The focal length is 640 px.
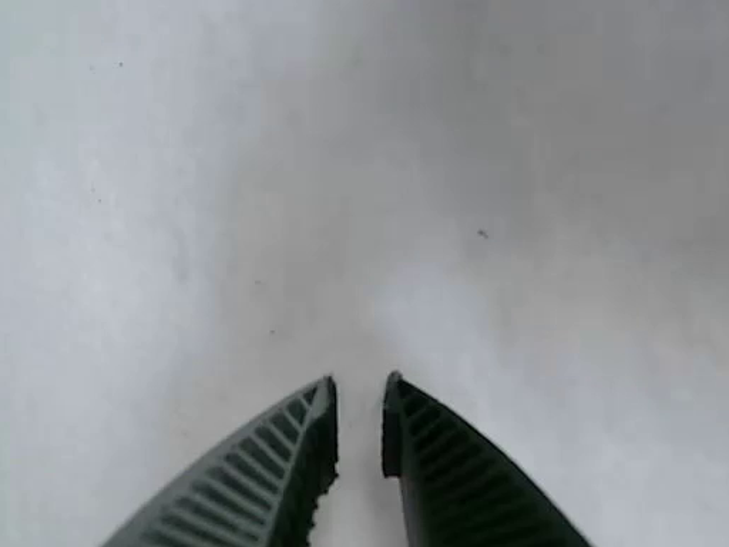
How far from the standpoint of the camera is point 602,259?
0.403ft

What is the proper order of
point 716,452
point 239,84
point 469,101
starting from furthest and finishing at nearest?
point 239,84 → point 469,101 → point 716,452

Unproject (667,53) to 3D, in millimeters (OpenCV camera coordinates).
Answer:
(57, -41, 121)

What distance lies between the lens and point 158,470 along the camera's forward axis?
6.65 inches

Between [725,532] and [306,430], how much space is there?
0.07 m

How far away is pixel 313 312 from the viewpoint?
0.15 metres

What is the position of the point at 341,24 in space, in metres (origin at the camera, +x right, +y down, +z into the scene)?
(-0.006, -0.059, 0.155)

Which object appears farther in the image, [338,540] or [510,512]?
[338,540]

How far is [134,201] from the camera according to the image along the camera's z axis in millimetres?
181

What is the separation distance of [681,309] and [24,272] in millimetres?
182

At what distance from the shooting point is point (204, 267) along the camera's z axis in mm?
168

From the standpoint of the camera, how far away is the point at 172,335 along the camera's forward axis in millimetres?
170

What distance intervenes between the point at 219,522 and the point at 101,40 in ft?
0.51

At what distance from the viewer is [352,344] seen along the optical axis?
146 millimetres

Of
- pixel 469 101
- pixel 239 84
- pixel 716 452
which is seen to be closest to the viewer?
pixel 716 452

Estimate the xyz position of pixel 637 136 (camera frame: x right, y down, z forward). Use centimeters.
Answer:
(5.2, -2.6, 12.2)

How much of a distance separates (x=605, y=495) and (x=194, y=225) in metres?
0.12

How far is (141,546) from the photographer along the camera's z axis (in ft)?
0.28

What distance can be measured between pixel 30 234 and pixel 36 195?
0.039 ft

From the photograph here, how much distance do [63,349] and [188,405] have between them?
1.96 inches

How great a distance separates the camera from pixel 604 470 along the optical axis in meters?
0.12

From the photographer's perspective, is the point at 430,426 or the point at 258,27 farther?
the point at 258,27
